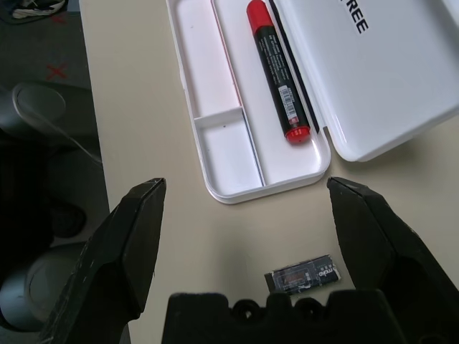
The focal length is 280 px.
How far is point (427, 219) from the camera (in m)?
0.18
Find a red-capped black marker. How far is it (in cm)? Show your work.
Location: (290, 111)
Edge pixels: (265, 75), (288, 67)
Apparent size = sqrt((288 - 265)^2 + (75 - 67)^2) = 24 px
Real size: about 1.8 cm
Distance from the camera = focal length * real size / apparent size = 280 * 1.8 / 24 = 21.0 cm
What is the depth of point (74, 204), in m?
0.99
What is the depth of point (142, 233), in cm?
9.5
